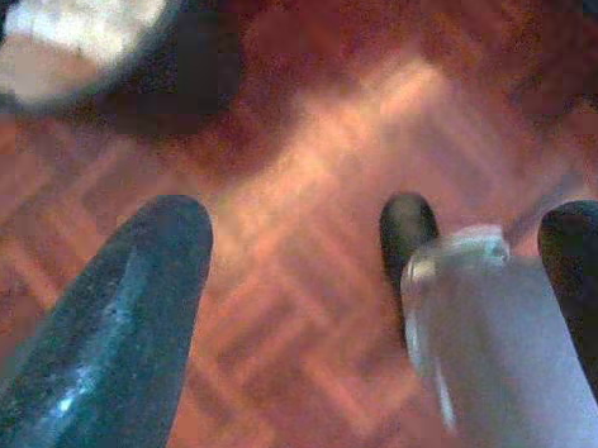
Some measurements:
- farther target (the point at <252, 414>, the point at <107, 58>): The point at <252, 414>
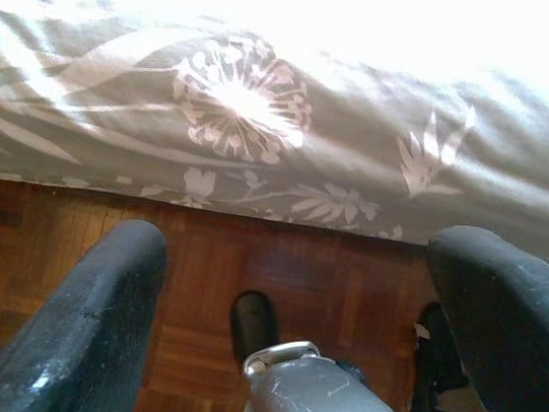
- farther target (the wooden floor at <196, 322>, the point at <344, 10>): The wooden floor at <196, 322>
